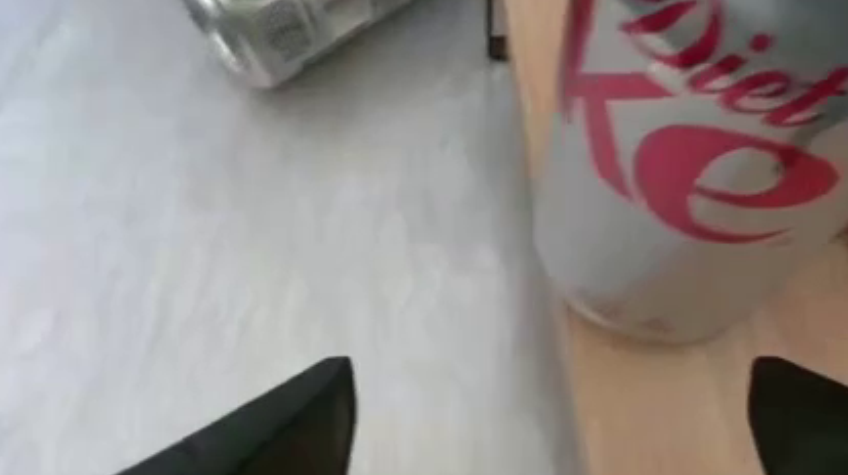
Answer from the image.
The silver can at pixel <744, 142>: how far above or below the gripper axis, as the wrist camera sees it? 4.2 centimeters up
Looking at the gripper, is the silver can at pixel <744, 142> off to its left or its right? right
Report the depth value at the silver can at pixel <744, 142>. 9.1 centimeters
